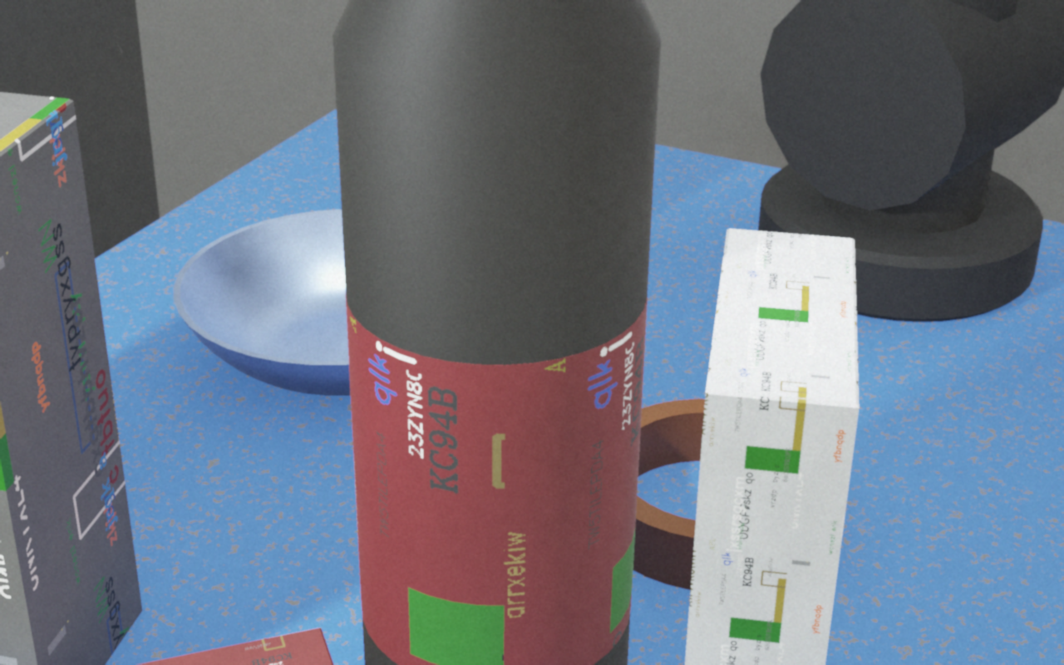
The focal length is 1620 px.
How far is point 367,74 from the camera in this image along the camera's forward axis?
1.340 ft

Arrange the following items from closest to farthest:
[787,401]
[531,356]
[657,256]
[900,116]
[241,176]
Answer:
[787,401], [531,356], [900,116], [657,256], [241,176]

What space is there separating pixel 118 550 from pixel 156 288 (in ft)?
0.868

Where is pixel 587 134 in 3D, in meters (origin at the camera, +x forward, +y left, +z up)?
(0.409, -0.014, 0.050)

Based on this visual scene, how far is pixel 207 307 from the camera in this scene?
73.6 centimetres

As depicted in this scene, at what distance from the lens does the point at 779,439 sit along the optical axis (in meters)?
0.391

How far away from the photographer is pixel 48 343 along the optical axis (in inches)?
19.28

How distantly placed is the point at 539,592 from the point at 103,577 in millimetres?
164

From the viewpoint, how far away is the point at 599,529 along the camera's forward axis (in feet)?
1.564

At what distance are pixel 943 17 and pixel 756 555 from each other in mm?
384

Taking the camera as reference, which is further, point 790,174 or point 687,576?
point 790,174

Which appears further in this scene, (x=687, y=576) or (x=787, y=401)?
(x=687, y=576)

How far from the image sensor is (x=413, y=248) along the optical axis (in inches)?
16.66

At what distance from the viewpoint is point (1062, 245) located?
33.59 inches

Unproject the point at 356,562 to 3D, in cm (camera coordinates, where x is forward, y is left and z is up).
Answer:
(61.0, 6.6, -8.7)

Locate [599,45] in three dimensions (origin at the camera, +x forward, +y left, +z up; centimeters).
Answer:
(40.5, -1.7, 7.2)

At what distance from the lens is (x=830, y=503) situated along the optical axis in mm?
398

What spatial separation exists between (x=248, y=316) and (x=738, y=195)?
0.298 metres

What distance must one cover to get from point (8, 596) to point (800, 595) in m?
0.244

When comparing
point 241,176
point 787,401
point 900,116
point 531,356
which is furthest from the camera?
point 241,176

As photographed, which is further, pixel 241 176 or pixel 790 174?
pixel 241 176

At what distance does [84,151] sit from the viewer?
109.6cm

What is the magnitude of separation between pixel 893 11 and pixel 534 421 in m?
0.357
